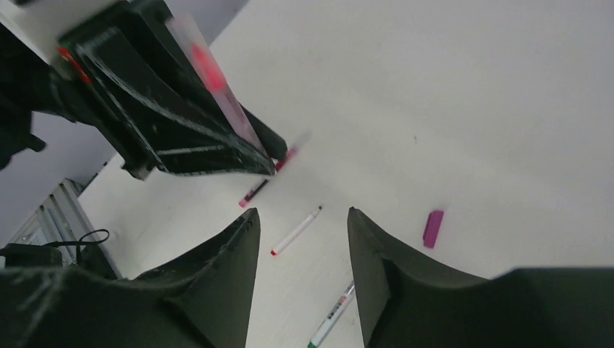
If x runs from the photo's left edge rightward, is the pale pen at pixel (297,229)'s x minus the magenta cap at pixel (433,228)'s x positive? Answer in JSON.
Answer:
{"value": "no"}
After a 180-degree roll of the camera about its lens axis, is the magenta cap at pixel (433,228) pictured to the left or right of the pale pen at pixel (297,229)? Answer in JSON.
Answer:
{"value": "left"}
